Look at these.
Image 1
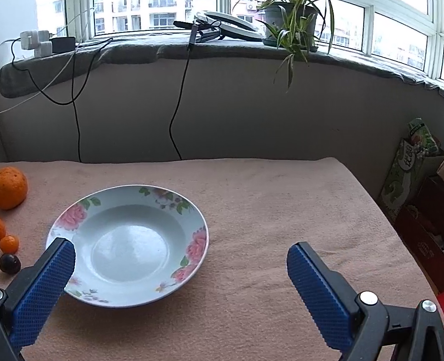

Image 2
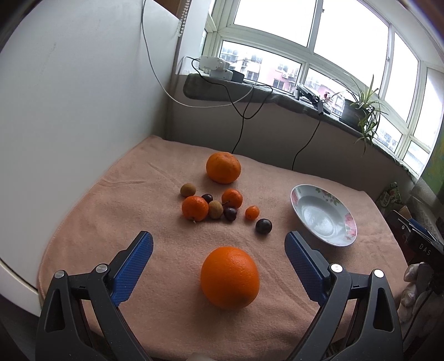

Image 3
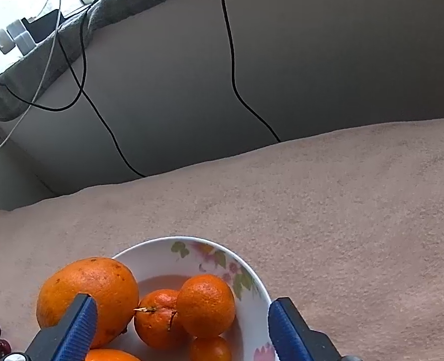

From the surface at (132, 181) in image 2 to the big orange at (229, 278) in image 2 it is 25.4 cm.
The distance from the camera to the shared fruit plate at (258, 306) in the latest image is 16.2 cm.
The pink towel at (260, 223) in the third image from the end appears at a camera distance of 32.7 cm.
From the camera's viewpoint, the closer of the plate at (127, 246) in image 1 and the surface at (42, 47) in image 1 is the plate at (127, 246) in image 1.
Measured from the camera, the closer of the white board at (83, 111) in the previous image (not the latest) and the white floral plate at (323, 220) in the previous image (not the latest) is the white board.
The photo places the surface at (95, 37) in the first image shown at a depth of 101.8 cm.
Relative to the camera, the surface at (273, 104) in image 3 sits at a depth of 40.7 cm.
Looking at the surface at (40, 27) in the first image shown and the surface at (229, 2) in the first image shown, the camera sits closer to the surface at (40, 27) in the first image shown.
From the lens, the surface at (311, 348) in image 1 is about 18.5 cm away.
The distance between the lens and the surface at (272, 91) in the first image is 53.5 cm.
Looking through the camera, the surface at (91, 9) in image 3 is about 34.4 cm away.
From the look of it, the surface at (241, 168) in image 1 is 43.4 cm from the camera.
